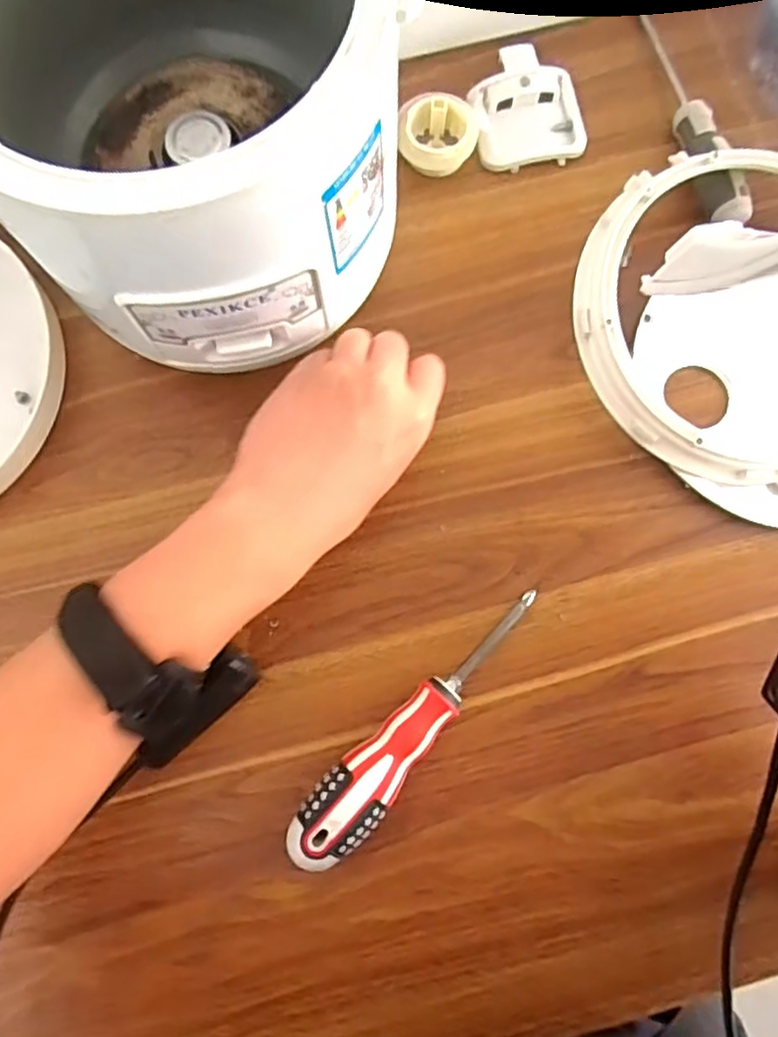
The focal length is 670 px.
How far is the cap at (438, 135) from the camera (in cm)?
44.0
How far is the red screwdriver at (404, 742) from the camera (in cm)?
36.1
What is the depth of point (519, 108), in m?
0.438
